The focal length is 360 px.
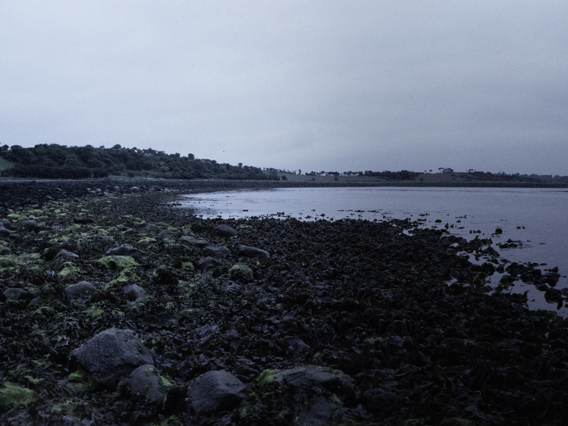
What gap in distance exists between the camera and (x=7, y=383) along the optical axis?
12.2 ft

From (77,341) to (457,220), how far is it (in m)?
21.2

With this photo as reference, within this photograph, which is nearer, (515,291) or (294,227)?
(515,291)

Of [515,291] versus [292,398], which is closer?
[292,398]

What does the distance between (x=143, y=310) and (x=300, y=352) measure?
2.80 meters

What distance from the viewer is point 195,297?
6883mm

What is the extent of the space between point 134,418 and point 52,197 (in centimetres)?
2892

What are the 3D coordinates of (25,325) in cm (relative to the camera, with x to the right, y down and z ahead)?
(-369, 161, 514)

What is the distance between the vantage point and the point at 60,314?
565cm

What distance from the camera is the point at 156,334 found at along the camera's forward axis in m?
5.29

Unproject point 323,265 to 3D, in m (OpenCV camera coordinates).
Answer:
(1.03, 1.38, 9.52)

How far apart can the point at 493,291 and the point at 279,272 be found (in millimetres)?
4707

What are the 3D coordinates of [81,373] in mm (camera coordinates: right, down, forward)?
(-2316, 1830, 4123)

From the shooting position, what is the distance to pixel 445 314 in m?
5.86

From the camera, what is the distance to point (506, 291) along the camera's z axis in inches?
312

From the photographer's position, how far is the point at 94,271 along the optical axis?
8050 mm

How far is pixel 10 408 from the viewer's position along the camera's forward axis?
340cm

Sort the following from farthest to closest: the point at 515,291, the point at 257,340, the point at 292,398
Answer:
the point at 515,291 → the point at 257,340 → the point at 292,398

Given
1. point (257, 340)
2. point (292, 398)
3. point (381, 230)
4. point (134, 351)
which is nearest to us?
point (292, 398)

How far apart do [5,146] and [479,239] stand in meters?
86.1

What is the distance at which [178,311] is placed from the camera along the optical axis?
6.25 metres

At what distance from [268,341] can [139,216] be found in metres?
15.6

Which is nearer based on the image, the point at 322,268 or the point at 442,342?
the point at 442,342
